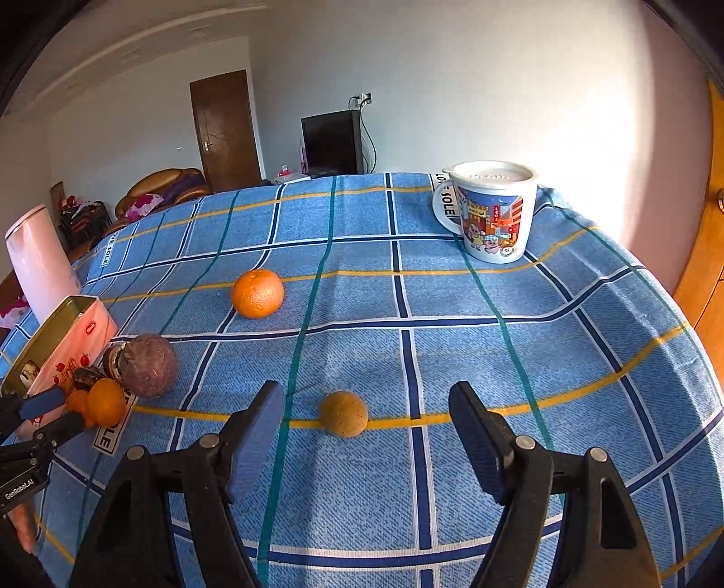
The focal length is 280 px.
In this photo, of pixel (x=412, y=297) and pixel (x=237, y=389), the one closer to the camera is pixel (x=237, y=389).
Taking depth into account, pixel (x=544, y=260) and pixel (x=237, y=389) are 307 mm apart.
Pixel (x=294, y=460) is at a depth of 131 mm.
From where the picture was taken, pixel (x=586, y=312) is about 178 mm away.
